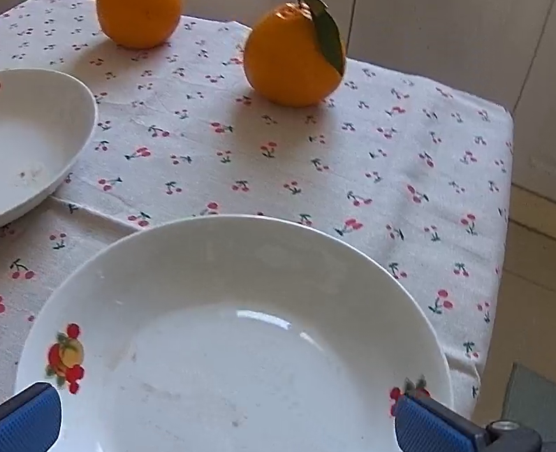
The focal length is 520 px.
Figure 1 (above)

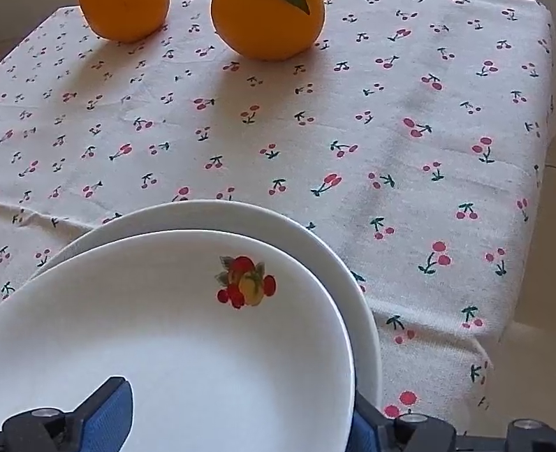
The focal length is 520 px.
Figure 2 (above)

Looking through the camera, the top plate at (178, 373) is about 17 centimetres away.
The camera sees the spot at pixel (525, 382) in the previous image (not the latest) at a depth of 86 centimetres.
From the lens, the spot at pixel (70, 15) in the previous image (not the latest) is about 51 centimetres away.
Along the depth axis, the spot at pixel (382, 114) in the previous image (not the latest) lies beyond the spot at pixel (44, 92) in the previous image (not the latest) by 6 centimetres.
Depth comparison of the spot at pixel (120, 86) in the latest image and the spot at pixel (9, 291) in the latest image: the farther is the spot at pixel (120, 86) in the latest image.
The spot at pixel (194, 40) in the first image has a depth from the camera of 48 centimetres.
